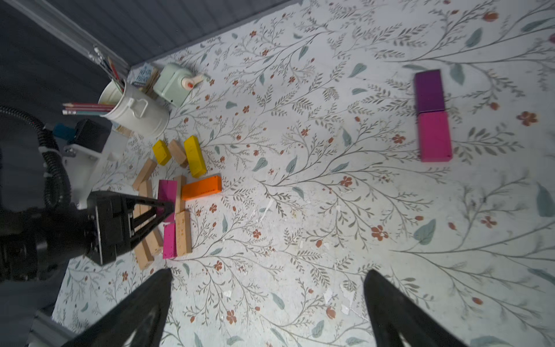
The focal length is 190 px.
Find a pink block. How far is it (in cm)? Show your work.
Position in the image: (434, 135)
Edges: (432, 112), (437, 161)
Span in the image = √((437 − 432)² + (161 − 112)²) = 49 px
Physical span ≈ 6.4 cm
Distance = focal length × physical span / span in the image = 190 × 6.4 / 49 = 24.8 cm
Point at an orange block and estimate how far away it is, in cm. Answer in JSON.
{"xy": [207, 187], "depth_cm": 38.2}
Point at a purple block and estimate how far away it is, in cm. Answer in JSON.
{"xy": [428, 87], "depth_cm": 26.9}
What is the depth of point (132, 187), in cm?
48.2
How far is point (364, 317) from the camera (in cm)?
24.0
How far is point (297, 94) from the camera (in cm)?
37.3
